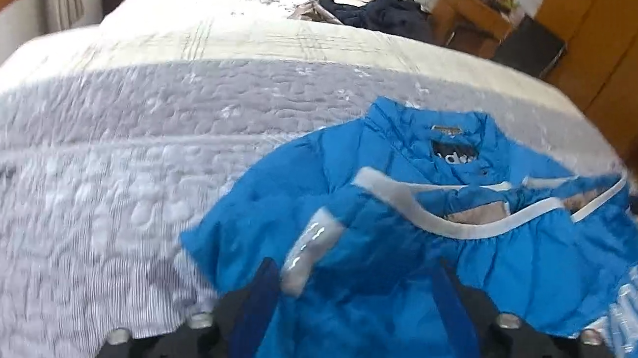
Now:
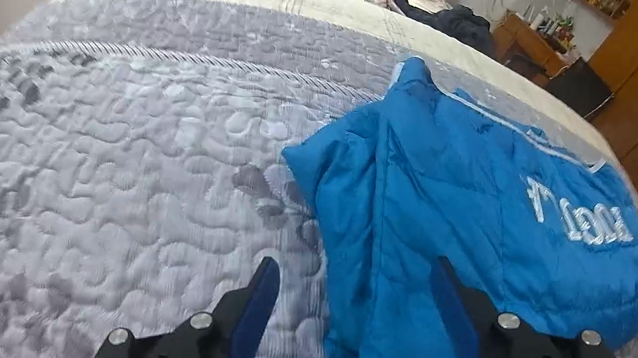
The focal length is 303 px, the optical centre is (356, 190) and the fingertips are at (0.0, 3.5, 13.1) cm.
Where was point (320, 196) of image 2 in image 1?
[221, 282]
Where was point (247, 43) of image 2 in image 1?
[146, 113]
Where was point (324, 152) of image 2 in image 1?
[209, 240]
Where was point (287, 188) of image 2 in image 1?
[196, 274]
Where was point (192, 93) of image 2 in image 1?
[99, 189]
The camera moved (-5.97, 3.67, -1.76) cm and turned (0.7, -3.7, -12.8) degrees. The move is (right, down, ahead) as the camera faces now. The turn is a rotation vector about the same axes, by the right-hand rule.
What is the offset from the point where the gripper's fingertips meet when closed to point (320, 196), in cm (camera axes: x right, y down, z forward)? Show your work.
Match in image 1: (221, 282)
Lens distortion: too large to triangulate
Depth by eye: about 17.3 cm
Right of the camera = (x - centre x) * depth / focal length = (320 - 356) * 17.3 / 303 = -2.1 cm
Down from the camera = (y - centre y) * depth / focal length = (196 - 190) * 17.3 / 303 = 0.3 cm
Offset = (right, down, depth) - fingertips = (-2.1, 0.3, 17.3) - (0.0, 3.5, 13.1) = (-2.1, -3.2, 4.2) cm
If I closed now, would that point be between the fingertips? no
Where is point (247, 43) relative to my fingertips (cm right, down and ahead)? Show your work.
Match in image 1: (146, 113)
Lens distortion: too large to triangulate
Depth by eye: about 27.8 cm
Right of the camera: about -11.5 cm
Down from the camera: about -15.6 cm
Offset = (right, down, depth) - fingertips = (-11.5, -15.6, 27.8) - (0.0, 3.5, 13.1) = (-11.5, -19.1, 14.7) cm
If I closed now, would that point be between the fingertips? no
